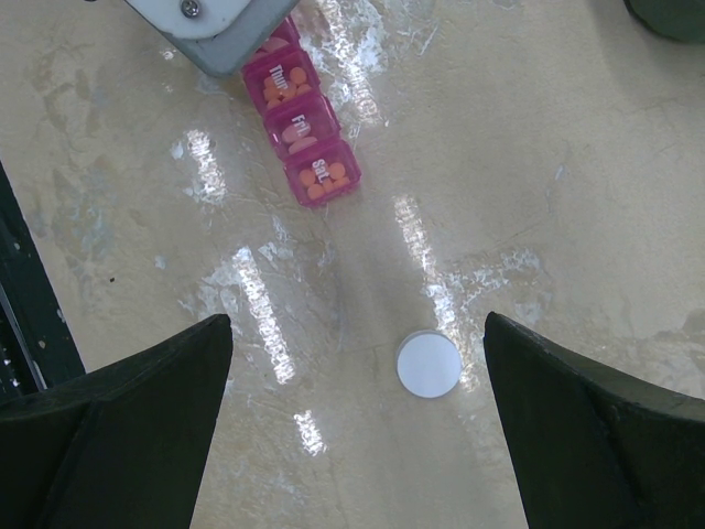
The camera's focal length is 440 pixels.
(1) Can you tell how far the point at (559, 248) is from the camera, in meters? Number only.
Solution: 0.267
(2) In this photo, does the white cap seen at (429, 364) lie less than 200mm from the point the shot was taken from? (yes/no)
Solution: no
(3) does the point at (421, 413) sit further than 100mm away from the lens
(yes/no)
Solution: yes
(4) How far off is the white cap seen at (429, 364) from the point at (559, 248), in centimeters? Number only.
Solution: 10.8
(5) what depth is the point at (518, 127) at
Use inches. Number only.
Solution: 10.4
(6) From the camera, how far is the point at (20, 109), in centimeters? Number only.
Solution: 26.9
